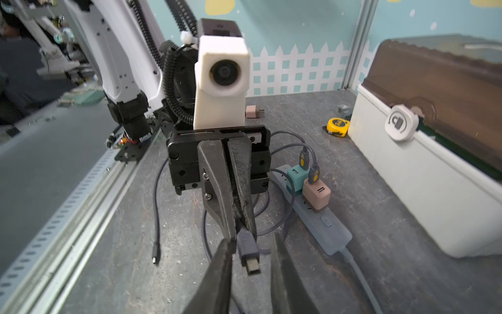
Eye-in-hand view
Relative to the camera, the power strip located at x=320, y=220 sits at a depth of 29.4 centimetres.
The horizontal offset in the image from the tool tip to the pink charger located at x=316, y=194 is 10.8 centimetres to the right.
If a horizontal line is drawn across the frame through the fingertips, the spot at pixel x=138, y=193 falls above it.
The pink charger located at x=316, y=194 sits 27.8 centimetres from the camera.
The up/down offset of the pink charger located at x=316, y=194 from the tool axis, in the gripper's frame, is 9.2 centimetres down.
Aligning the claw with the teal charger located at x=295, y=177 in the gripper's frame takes 8.1 centimetres to the right and 8.5 centimetres down.
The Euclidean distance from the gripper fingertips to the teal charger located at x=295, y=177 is 22.8 centimetres.
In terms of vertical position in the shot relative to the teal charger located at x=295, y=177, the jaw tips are further down.
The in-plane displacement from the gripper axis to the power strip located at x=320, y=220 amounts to 12.1 centimetres to the right and 13.8 centimetres down.
